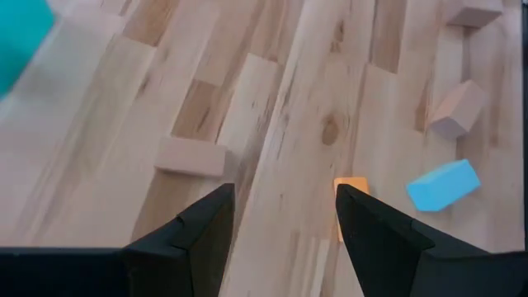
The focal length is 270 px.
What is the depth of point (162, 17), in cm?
27.8
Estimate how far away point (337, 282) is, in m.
0.248
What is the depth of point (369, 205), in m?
0.084
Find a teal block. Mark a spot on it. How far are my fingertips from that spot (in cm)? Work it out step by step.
Where the fingertips would meet: at (290, 197), depth ≈ 11.0 cm
Teal block: at (451, 181), depth ≈ 26.1 cm
Forward = object depth − fingertip depth = 26.1 − 11.0 = 15.1 cm
Right of the fingertips ≈ 17.3 cm
Down from the fingertips ≈ 1.1 cm
Distance = √(forward² + right² + down²) = √(15.1² + 17.3² + 1.1²) = 23.0 cm
